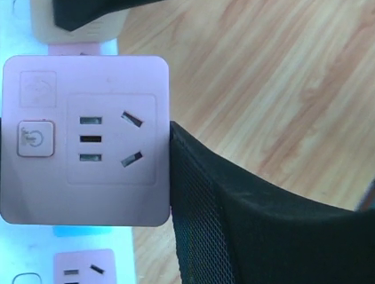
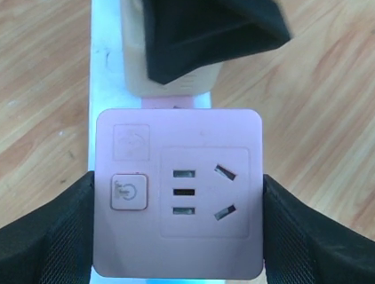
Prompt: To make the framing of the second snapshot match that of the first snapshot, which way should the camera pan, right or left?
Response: right

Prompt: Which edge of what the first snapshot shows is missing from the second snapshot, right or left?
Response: right

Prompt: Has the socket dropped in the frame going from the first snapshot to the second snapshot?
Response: yes

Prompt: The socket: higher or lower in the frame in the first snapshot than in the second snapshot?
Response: higher

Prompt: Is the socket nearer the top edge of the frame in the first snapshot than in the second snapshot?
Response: yes

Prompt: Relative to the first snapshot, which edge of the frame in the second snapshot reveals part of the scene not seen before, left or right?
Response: left

